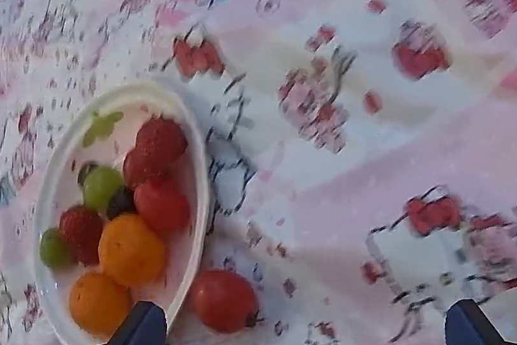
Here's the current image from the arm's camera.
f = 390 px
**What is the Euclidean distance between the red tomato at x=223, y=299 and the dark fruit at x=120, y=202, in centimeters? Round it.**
11cm

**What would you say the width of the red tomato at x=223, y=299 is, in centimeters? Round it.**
4cm

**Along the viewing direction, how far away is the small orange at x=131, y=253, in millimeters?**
216mm

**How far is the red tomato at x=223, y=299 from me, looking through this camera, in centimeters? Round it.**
19cm

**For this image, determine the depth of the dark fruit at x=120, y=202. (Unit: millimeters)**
239mm

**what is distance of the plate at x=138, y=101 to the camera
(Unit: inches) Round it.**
10in

